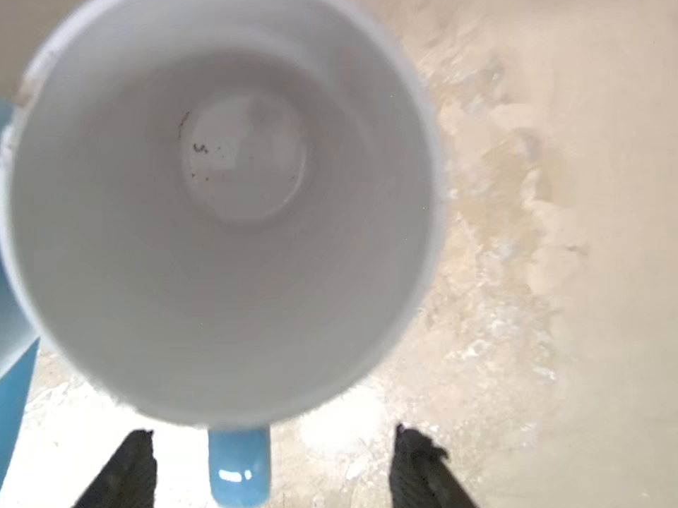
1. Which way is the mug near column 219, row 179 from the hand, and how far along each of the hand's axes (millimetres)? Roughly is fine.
20 to the left, then 7 up, then 110 forward
